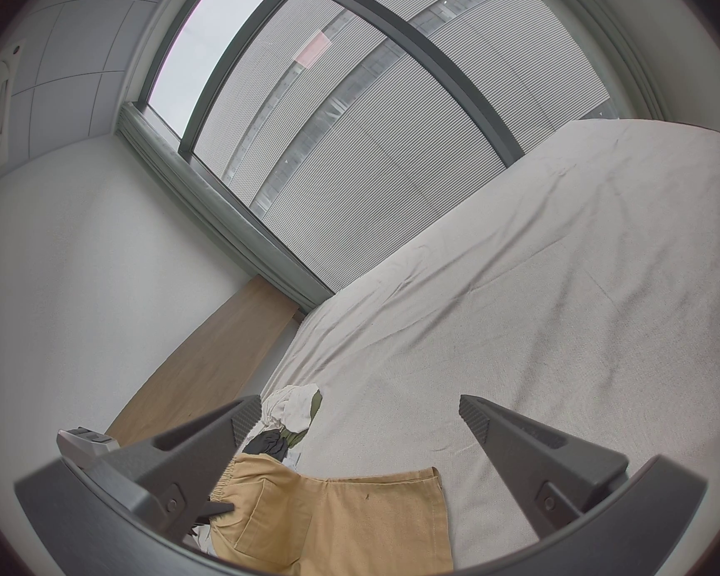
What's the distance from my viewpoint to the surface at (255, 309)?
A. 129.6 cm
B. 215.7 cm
A.

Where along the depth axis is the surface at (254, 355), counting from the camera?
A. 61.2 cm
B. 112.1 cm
B.

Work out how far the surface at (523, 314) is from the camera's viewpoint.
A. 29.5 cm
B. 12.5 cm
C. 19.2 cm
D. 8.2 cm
A.

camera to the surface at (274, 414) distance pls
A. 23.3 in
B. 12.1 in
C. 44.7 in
A.

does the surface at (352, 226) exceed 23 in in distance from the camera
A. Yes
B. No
A.

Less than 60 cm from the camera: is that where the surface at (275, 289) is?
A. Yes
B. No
B.

